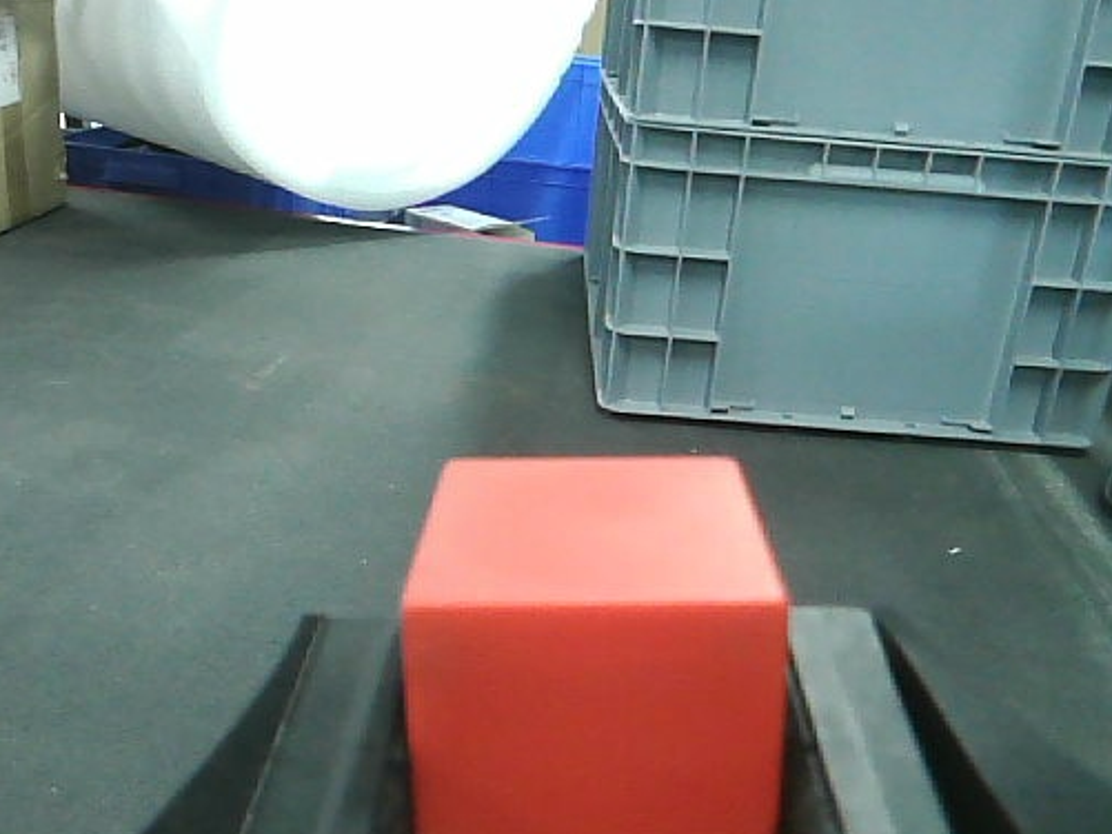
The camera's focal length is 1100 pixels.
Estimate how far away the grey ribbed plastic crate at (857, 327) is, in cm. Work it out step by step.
True size ≈ 22.5 cm
Edges: (844, 429), (883, 145)
Size in pixels = √((883 - 844)² + (429 - 145)²) = 287 px
Distance = focal length × true size / size in pixels = 1100 × 22.5 / 287 = 86.2 cm
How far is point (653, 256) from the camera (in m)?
0.850
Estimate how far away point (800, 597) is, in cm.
64.6
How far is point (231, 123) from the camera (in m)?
1.200
